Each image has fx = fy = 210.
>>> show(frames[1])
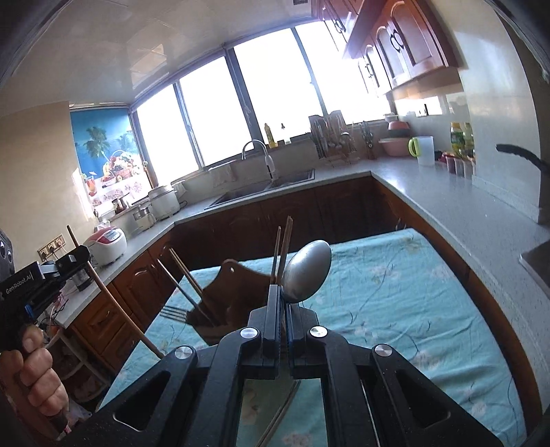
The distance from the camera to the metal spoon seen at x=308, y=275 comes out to 10.0 centimeters.
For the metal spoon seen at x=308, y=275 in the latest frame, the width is 2.1 centimeters.
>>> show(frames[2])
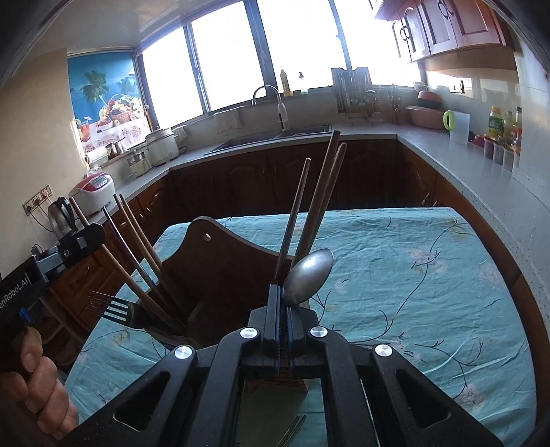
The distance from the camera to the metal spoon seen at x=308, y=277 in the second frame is 10.0 centimeters.
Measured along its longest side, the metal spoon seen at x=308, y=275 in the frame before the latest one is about 3.6 centimeters.
